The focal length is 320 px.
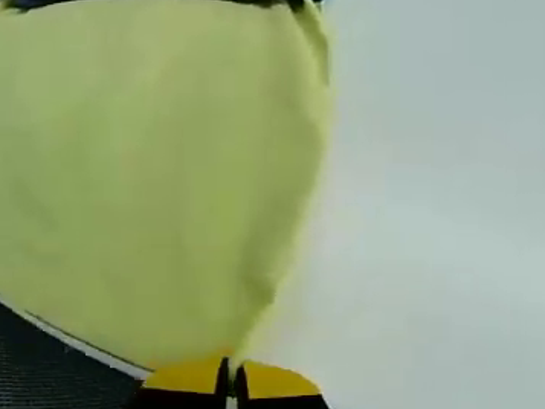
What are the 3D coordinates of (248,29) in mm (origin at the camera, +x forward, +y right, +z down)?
(187, -12, -114)

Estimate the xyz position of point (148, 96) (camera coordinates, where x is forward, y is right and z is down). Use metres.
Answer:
(0.169, -0.070, -0.063)

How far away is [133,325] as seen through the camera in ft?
0.43

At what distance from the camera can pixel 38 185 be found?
0.15 m

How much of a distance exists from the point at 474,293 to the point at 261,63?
17.8 centimetres

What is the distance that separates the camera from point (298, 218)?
0.497 feet

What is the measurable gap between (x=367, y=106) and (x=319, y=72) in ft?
0.11

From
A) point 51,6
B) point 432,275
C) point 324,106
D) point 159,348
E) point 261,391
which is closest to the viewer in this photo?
point 261,391

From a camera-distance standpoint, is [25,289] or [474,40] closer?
[25,289]

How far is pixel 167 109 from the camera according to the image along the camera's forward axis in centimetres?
16.6

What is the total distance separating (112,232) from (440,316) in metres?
0.17

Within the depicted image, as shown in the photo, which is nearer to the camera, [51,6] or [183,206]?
[183,206]

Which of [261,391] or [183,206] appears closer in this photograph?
[261,391]

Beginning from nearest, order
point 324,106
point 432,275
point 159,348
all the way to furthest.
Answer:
point 159,348 < point 432,275 < point 324,106

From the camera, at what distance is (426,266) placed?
149mm

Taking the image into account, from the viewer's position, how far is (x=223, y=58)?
0.587ft

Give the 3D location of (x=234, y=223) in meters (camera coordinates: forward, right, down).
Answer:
(0.149, -0.018, 0.009)

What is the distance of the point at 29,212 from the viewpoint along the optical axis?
144 mm

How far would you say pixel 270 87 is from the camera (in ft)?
0.57

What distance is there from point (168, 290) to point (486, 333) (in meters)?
0.17

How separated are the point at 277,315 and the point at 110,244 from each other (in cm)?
8.7

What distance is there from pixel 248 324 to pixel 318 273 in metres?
0.04

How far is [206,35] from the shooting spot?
185mm
